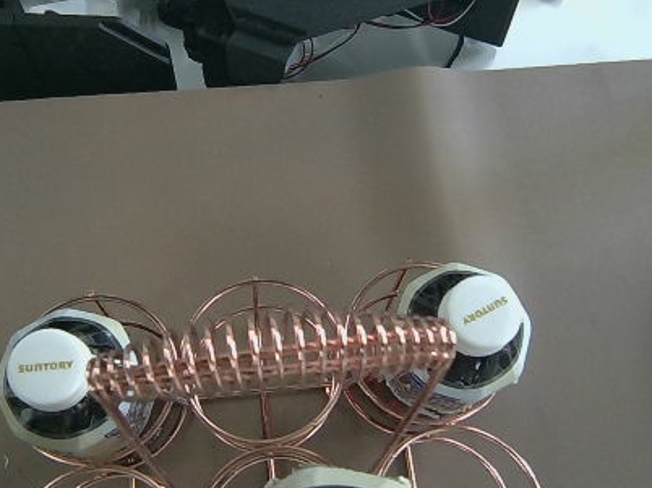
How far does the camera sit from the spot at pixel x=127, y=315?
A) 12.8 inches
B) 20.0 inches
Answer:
B) 20.0 inches
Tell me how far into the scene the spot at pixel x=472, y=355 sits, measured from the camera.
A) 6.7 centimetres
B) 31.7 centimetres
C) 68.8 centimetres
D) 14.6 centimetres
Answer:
B) 31.7 centimetres
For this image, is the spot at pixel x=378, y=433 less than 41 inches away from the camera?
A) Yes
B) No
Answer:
A) Yes
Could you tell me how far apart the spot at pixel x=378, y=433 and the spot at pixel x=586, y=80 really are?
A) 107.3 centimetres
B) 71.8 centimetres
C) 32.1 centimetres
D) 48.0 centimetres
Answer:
C) 32.1 centimetres
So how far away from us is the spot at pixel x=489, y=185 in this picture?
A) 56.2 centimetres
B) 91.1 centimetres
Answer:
A) 56.2 centimetres
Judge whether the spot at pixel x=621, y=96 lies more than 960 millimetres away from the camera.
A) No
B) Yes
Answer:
A) No
